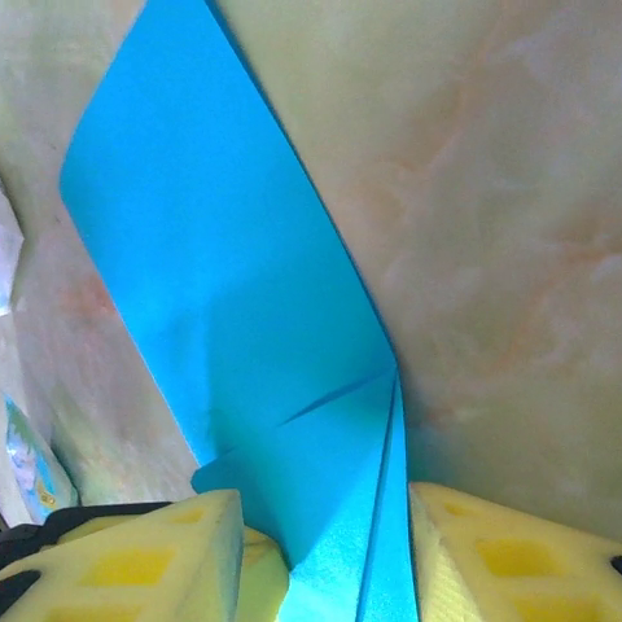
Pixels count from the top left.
fingertip-to-paper seen at 241,301 lateral offset - 0.020 metres left
depth to the paper seen at 241,301 - 0.127 metres
Gripper-view vertical move to the paper seen at 241,301 - up
